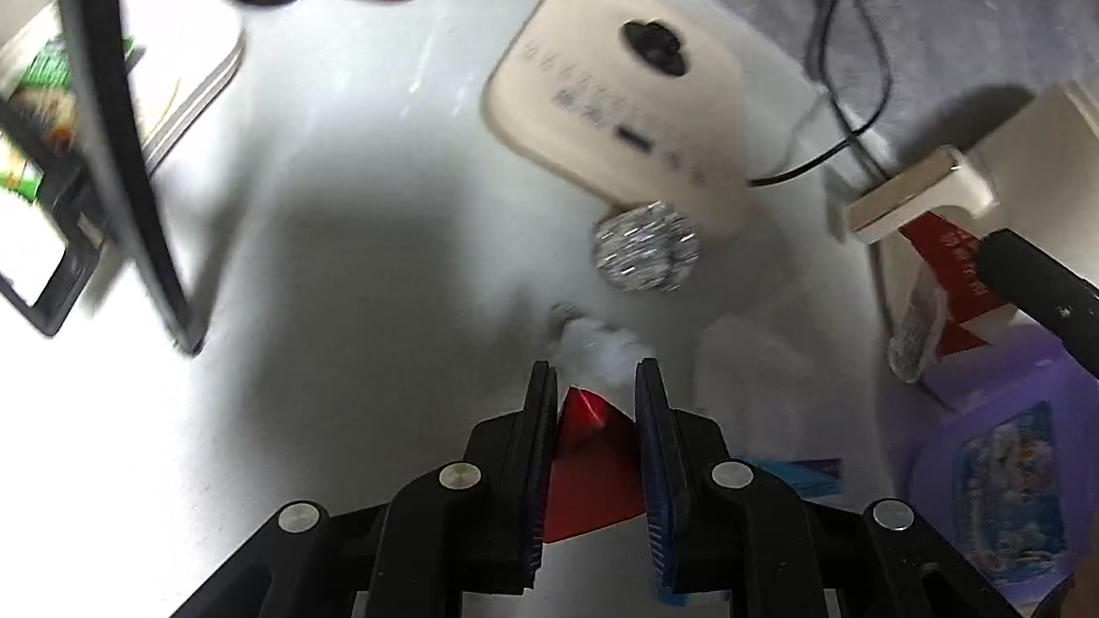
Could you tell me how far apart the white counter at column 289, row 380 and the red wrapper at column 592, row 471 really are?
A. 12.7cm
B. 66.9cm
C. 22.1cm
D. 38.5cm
A
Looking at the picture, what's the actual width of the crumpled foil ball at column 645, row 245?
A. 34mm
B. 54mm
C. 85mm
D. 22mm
B
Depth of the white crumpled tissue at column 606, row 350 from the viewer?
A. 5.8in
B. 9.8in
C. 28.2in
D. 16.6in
B
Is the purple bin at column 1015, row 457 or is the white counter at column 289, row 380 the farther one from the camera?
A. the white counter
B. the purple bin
B
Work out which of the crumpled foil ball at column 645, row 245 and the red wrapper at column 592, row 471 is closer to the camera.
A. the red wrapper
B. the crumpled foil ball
A
